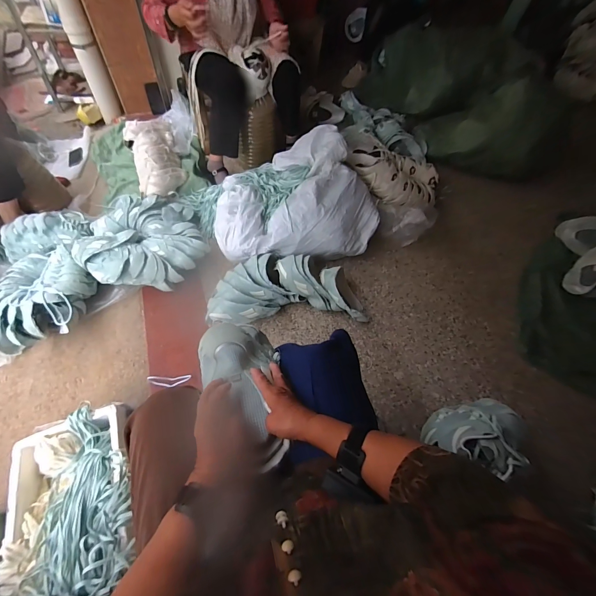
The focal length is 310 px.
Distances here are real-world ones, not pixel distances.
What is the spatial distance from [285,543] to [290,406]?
212 mm

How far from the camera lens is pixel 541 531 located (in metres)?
0.254

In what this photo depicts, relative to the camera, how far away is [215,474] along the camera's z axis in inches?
16.98

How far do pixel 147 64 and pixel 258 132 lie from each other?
82.5 centimetres

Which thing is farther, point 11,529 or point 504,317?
point 504,317

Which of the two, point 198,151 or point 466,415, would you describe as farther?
point 198,151

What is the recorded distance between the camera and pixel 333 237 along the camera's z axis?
1.100 m

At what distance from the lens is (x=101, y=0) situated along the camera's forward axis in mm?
1372

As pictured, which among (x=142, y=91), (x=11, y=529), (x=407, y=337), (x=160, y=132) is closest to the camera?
(x=11, y=529)

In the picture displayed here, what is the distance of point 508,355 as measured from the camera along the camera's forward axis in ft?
3.550

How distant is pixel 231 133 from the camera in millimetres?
1303

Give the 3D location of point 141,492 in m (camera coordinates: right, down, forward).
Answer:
(-0.232, 0.288, 0.453)

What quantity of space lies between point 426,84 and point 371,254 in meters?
1.326

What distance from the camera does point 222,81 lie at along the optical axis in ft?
4.026

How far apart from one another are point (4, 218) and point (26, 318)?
0.601 metres

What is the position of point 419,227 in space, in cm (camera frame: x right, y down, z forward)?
(46.4, -27.2, 120.3)

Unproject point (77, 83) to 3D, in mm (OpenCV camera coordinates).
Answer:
(-1389, -1353, 1868)

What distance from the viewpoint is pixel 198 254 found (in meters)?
1.089

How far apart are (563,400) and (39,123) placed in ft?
9.615

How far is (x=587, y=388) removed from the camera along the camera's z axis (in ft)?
3.700

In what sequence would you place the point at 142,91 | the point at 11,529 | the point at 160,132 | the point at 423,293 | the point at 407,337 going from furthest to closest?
the point at 142,91 → the point at 160,132 → the point at 423,293 → the point at 407,337 → the point at 11,529

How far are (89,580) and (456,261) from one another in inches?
57.31
